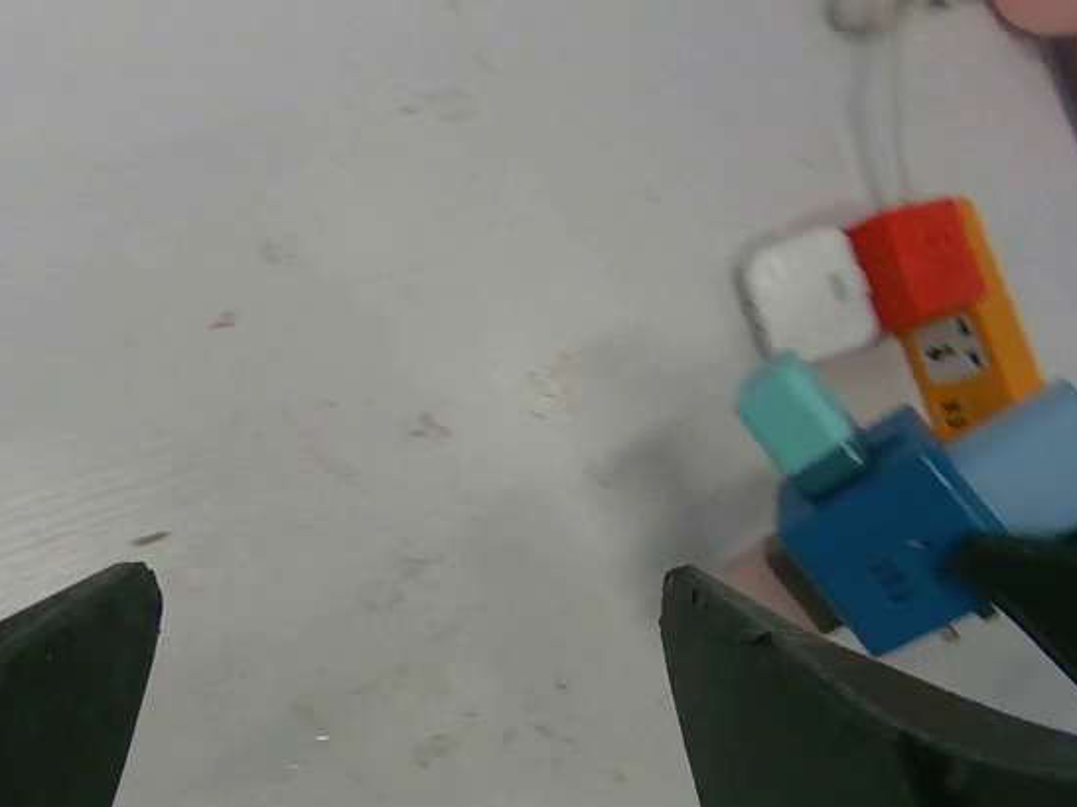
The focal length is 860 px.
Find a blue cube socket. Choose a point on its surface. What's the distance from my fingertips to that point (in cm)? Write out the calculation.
Where the fingertips would meet: at (405, 581), depth ≈ 14.9 cm
Blue cube socket: at (872, 537), depth ≈ 29.0 cm
Forward = object depth - fingertip depth = 29.0 - 14.9 = 14.1 cm
Right of the fingertips ≈ 15.5 cm
Down from the fingertips ≈ 0.1 cm
Total distance = √(forward² + right² + down²) = √(14.1² + 15.5² + 0.1²) = 21.0 cm
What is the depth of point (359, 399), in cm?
36.2
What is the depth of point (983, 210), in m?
0.562
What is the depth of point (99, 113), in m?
0.339
